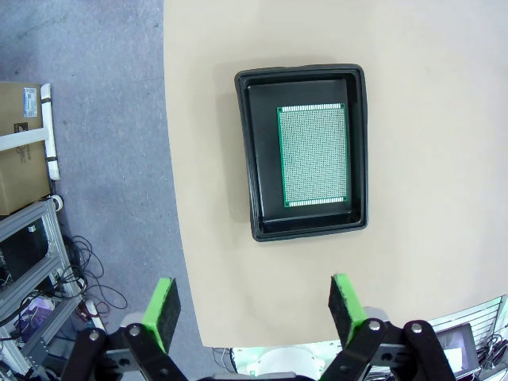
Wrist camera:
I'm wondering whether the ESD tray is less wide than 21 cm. yes
